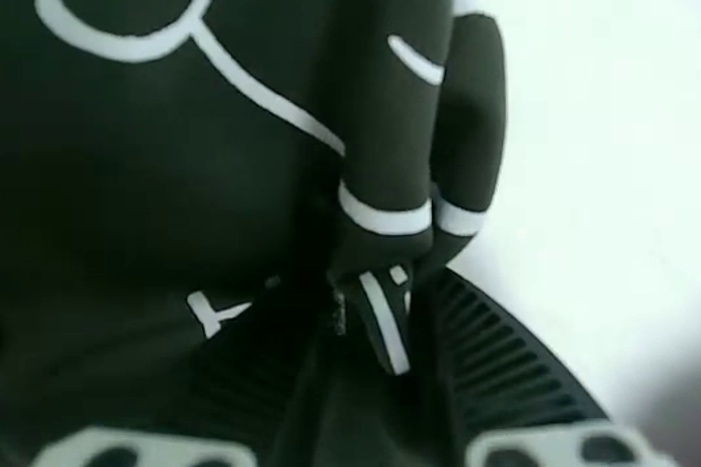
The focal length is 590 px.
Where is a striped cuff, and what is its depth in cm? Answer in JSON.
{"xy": [379, 214], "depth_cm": 10.7}
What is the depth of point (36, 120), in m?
0.108
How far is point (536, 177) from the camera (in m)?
0.114
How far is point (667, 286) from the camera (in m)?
0.124
